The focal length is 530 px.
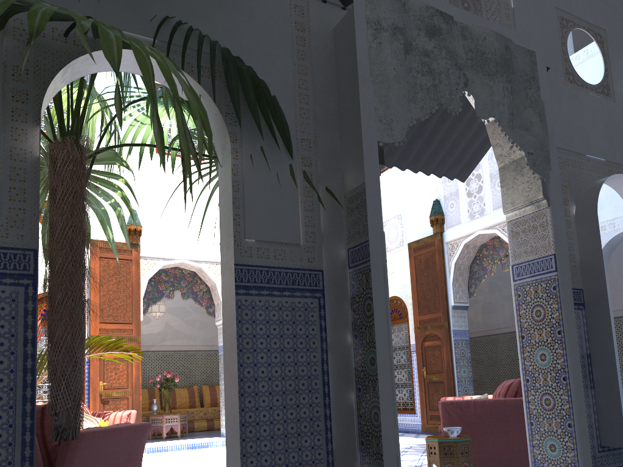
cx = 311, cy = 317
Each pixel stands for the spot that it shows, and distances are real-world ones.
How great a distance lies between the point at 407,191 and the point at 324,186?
17.1 ft

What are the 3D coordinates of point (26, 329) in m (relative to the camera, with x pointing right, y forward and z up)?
(-0.94, 1.75, -0.04)

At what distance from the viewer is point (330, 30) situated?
2572 millimetres

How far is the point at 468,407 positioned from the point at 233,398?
2.31 metres

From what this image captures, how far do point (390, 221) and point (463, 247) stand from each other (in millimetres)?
1504

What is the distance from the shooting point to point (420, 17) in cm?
245

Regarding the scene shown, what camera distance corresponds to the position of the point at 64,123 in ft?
7.32

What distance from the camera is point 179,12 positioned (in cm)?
217

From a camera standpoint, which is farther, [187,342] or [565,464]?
[187,342]

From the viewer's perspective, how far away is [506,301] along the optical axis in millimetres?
8668

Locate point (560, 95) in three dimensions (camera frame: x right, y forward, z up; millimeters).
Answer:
(1576, 3380, 1412)

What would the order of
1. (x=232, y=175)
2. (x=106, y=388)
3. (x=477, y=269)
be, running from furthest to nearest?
(x=477, y=269)
(x=106, y=388)
(x=232, y=175)

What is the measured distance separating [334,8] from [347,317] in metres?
1.52

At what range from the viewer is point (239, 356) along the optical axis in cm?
210

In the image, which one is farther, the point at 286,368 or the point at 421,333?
the point at 421,333

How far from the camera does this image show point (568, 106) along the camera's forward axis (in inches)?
134

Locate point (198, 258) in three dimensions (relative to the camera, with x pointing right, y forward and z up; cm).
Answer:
(-147, 691, 76)

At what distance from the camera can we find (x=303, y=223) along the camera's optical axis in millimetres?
2329

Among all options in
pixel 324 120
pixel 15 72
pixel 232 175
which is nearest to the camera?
pixel 15 72

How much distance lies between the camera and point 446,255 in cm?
664

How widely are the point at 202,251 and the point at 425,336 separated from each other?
309 cm

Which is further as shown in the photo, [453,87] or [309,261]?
[453,87]

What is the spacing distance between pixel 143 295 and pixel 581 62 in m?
5.46
